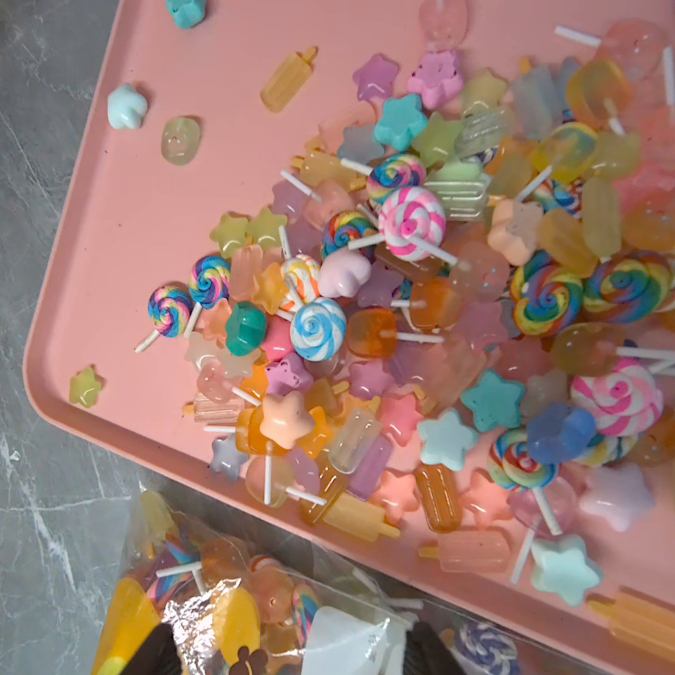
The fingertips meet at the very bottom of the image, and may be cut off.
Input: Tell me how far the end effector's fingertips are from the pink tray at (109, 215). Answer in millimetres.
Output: about 254 mm
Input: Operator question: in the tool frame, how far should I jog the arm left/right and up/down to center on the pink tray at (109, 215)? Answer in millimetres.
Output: left by 110 mm / up by 48 mm
